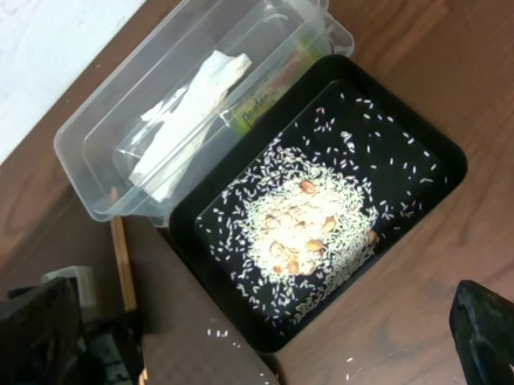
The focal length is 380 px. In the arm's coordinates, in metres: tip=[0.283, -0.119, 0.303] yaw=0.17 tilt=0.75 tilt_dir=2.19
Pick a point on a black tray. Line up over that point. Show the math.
Black tray: at (438, 152)
Spot straight below the gripper: (374, 276)
Gap right in the image: about 0.067 m
Gap up in the image: about 0.119 m
Image right, in the arm's axes = (cos(yaw), sin(yaw)) = (cos(0.17), sin(0.17)) = (0.986, 0.169)
Image up, in the arm's axes = (-sin(yaw), cos(yaw)) = (-0.169, 0.986)
Move = gap right * image right + gap up * image up = 0.067 * (0.986, 0.169) + 0.119 * (-0.169, 0.986) = (0.046, 0.129) m
New position = tip + move = (0.283, -0.119) + (0.046, 0.129) = (0.329, 0.010) m
Distance to move = sqrt(0.046^2 + 0.129^2) = 0.137 m
Lined up to begin with (within 0.02 m)? 0.137 >= 0.02, so no
